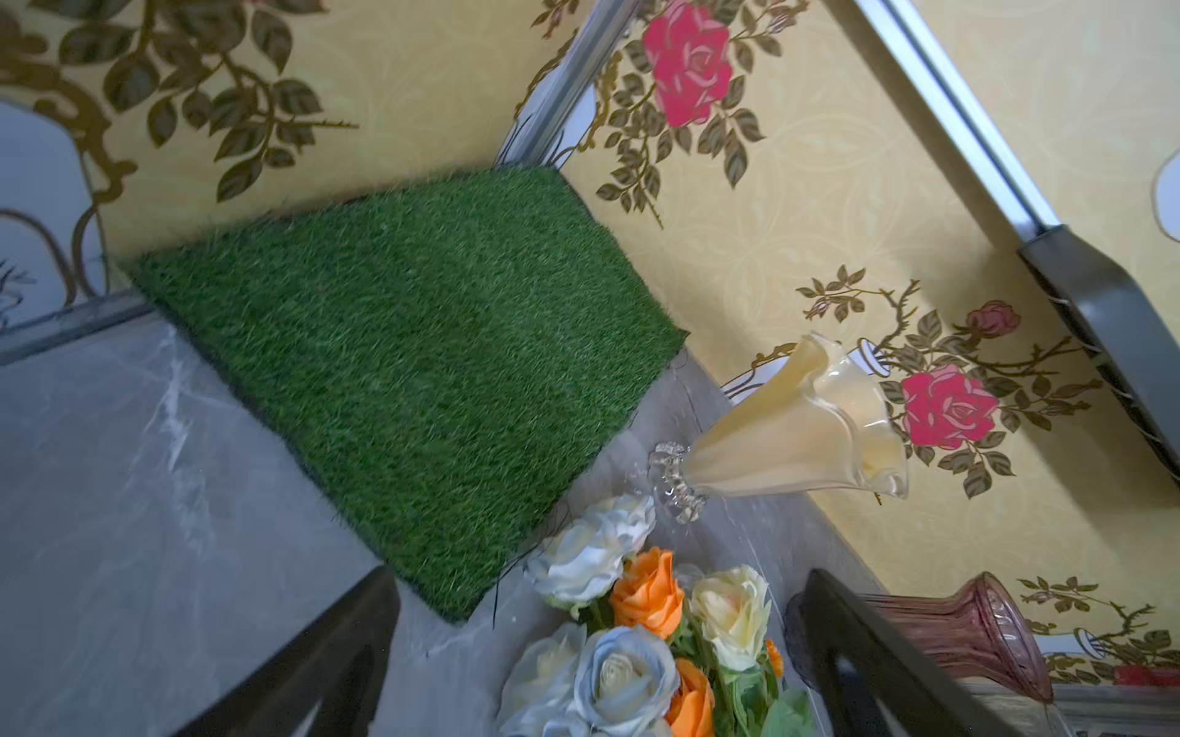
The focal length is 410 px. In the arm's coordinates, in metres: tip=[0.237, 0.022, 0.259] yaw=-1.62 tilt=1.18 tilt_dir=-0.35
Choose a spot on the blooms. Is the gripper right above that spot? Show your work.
Blooms: pixel (639, 663)
Going straight down, the gripper lands at: (356, 639)
Gap right in the image: about 0.168 m
Gap up in the image: about -0.012 m
Image right, in the arm's axes = (cos(yaw), sin(yaw)) = (cos(-1.62), sin(-1.62)) = (-0.049, -0.999)
Image up, in the arm's axes = (-sin(yaw), cos(yaw)) = (0.999, -0.049)
Move = gap right * image right + gap up * image up = 0.168 * (-0.049, -0.999) + (-0.012) * (0.999, -0.049) = (-0.020, -0.167) m
New position = tip + move = (0.237, 0.022) + (-0.020, -0.167) = (0.217, -0.145) m
Length of the move = sqrt((-0.020)^2 + (-0.167)^2) = 0.168 m
Lined up (within 0.02 m)? 0.168 >= 0.02, so no
